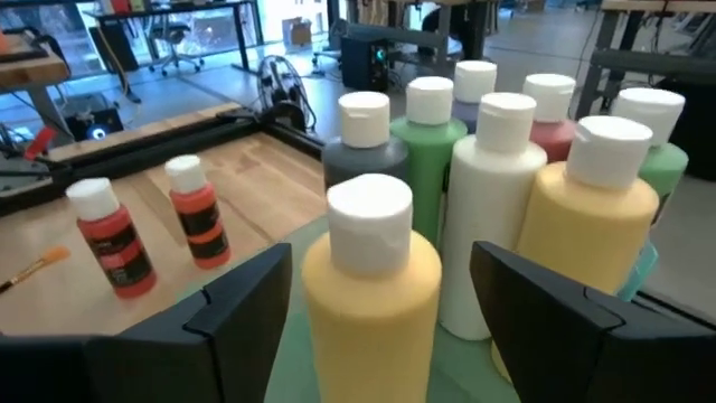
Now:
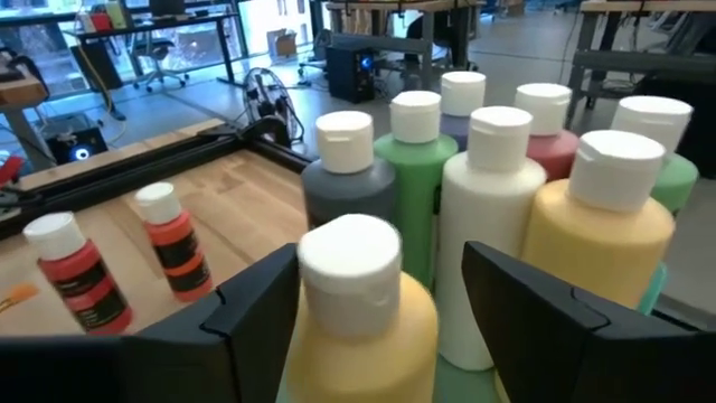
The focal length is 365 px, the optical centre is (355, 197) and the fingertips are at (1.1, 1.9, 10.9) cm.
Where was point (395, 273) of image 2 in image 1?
[407, 224]
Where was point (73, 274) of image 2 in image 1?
[107, 235]
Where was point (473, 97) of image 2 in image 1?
[485, 86]
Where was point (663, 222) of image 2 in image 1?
[650, 199]
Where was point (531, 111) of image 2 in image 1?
[536, 98]
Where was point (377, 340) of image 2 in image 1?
[387, 280]
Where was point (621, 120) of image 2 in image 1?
[619, 108]
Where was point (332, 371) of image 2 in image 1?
[347, 300]
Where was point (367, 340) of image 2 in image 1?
[379, 278]
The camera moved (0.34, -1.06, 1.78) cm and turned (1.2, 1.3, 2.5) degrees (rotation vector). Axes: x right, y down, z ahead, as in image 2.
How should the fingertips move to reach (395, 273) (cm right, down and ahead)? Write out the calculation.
Match in image 1: (407, 224)
Lens distortion: small
Corrected for the turn = (407, 224) rotated by (-1.2, -1.3, -2.5) degrees = (400, 229)
Disparity in y = 229 - 273 = -44 px
Pixels from centre = 229 - 197 = 32 px
Depth = (focal length × move down - pixels from centre × move ahead) / disparity = (365 × (-1.06) - 32 × 1.78) / (-44) = (-386.9 - 56.96) / (-44) = -443.86 / (-44) = 10.1 cm
Right of the camera = (x - centre x) × depth / focal length = (395 - 355) × 10.1 / 365 = 1.1 cm
Down from the camera = (y - centre y) × depth / focal length = (273 - 197) × 10.1 / 365 = 2.1 cm
From the fingertips = (right, down, depth) - fingertips = (1.1, 2.1, 10.1) - (1.1, 1.9, 10.9) = (0.0, 0.2, -0.8) cm
Between the fingers? yes
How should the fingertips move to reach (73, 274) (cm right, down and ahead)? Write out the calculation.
Match in image 1: (107, 235)
Lens distortion: small
Corrected for the turn = (107, 235) rotated by (-1.2, -1.3, -2.5) degrees = (96, 255)
Disparity in x = 96 - 73 = 23 px
Pixels from centre = 96 - 355 = -259 px
Depth = (focal length × move right - pixels from centre × move ahead) / disparity = (365 × 0.34 - (-259) × 1.78) / 23 = (124.1 - (-461.02)) / 23 = 585.12 / 23 = 25.4 cm
Right of the camera ≈ -20.0 cm
Down from the camera ≈ 5.5 cm
From the fingertips = (right, down, depth) - fingertips = (-20.0, 5.5, 25.4) - (1.1, 1.9, 10.9) = (-21.1, 3.6, 14.5) cm
Between the fingers? no
